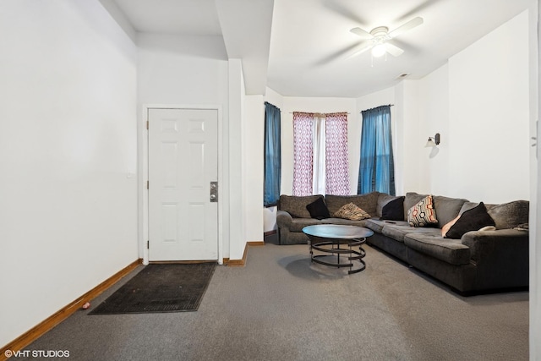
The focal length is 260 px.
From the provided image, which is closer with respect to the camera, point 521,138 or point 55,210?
point 55,210

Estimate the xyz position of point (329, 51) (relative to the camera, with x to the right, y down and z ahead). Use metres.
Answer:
(0.82, -1.80, 3.59)

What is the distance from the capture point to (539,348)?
748 mm

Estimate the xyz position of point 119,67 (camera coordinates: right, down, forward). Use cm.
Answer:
(-170, -128, 289)

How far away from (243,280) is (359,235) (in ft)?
4.61

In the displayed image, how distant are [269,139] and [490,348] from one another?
390 centimetres

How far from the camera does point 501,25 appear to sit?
3045 millimetres

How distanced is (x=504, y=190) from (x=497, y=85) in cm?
129

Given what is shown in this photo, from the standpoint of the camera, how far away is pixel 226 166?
129 inches

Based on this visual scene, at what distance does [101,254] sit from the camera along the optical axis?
8.27ft

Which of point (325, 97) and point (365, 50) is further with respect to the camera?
point (325, 97)

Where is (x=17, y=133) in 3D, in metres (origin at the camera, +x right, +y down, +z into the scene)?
(-1.64, -0.31, 1.66)

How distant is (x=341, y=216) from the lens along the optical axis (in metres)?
4.73

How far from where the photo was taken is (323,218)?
15.5 feet

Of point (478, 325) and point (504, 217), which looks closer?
point (478, 325)

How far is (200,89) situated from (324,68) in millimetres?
2036

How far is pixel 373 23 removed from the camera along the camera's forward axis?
115 inches

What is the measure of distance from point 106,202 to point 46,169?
818 millimetres

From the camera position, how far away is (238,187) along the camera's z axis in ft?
10.6

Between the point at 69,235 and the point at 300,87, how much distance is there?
14.0ft

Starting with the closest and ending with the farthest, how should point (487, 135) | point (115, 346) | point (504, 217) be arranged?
point (115, 346)
point (504, 217)
point (487, 135)

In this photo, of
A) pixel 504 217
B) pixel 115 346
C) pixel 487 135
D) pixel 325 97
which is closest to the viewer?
pixel 115 346

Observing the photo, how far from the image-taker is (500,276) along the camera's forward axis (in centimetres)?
240
